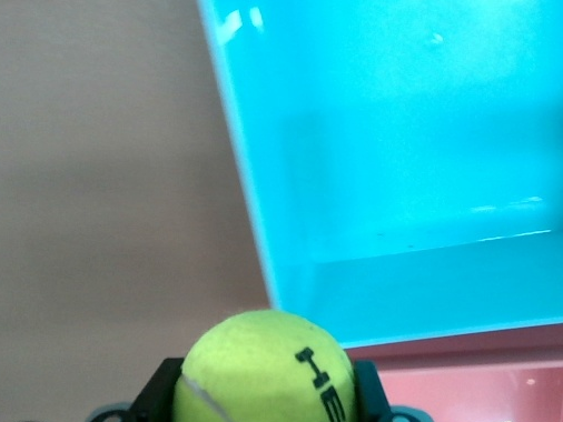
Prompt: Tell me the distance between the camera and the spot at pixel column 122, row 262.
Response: 0.363 m from the camera.

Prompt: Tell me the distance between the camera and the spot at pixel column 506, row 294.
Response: 0.261 m from the camera.

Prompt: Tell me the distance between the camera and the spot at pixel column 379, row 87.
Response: 0.300 m from the camera.

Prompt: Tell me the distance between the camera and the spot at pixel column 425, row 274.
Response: 0.301 m from the camera.

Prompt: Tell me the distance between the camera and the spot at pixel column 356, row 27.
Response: 0.289 m from the camera.

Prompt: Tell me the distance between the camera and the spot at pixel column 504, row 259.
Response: 0.299 m from the camera.

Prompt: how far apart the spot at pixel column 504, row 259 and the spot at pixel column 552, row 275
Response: Looks like 0.034 m.

